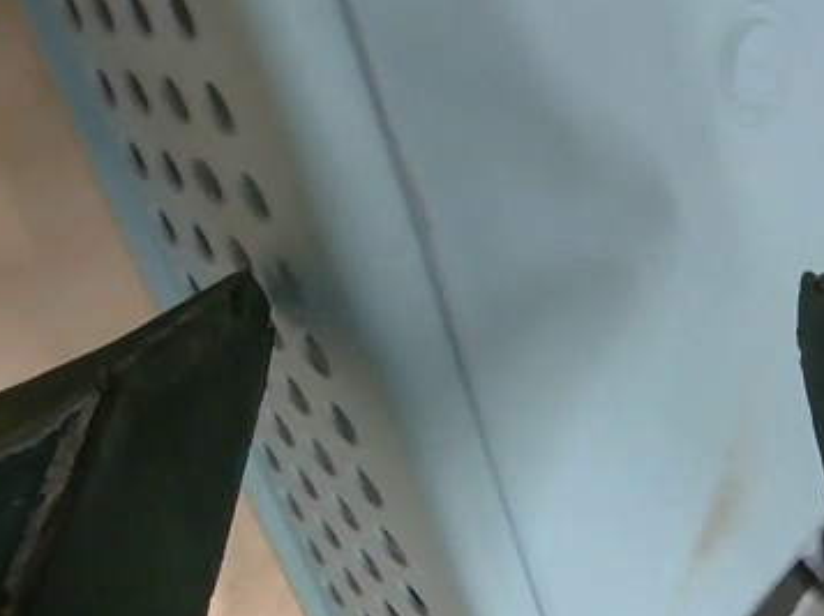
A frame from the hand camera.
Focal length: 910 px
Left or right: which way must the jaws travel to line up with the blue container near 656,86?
right

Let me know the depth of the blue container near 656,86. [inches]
6.3 in

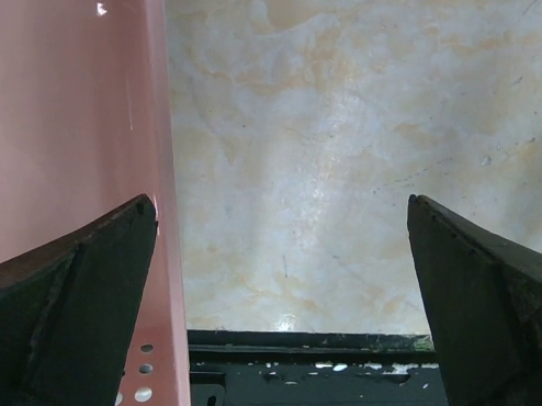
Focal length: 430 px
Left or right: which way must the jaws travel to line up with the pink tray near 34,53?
left

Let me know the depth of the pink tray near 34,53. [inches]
9.5 in

